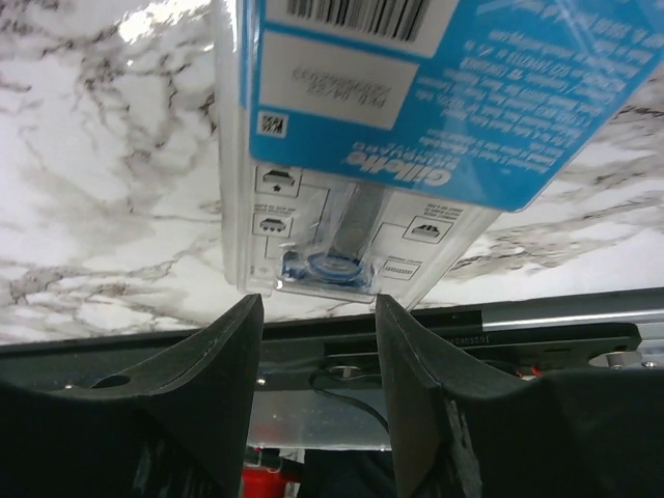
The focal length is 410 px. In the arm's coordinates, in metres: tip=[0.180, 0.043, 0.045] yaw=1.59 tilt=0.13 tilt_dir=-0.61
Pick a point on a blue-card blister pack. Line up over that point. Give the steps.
Blue-card blister pack: pixel (386, 125)
Going straight down, the gripper lands at: (325, 226)
Gap right in the image ≈ 0.017 m
Gap up in the image ≈ 0.071 m
Image right, in the arm's axes = (cos(yaw), sin(yaw)) = (cos(1.59), sin(1.59)) = (-0.019, 1.000)
Image up, in the arm's axes = (-sin(yaw), cos(yaw)) = (-1.000, -0.019)
Move = gap right * image right + gap up * image up = 0.017 * (-0.019, 1.000) + 0.071 * (-1.000, -0.019) = (-0.071, 0.016) m
Target = tip + move = (0.180, 0.043) + (-0.071, 0.016) = (0.109, 0.059) m
Distance to move = sqrt((-0.071)^2 + 0.016^2) = 0.073 m
Already lined up (within 0.02 m)? 0.073 >= 0.02, so no
